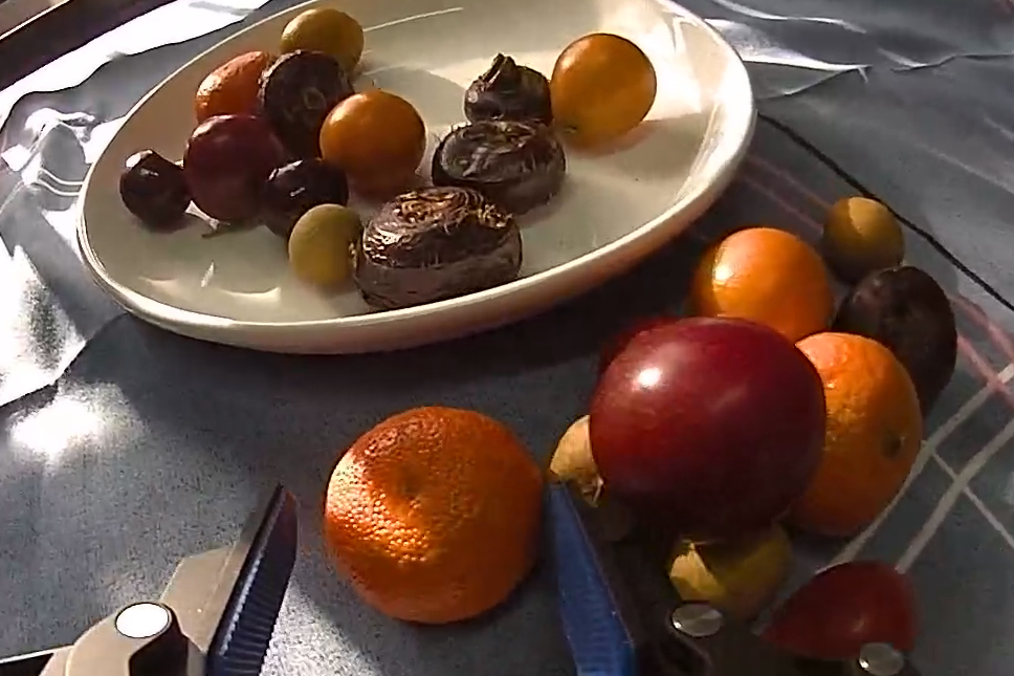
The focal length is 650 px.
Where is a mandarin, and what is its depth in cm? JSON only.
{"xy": [432, 509], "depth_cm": 11.2}
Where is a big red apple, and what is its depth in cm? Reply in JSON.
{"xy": [705, 424], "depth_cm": 8.9}
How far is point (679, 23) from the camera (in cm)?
22.9
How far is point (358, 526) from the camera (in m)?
0.12
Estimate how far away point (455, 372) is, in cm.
17.1
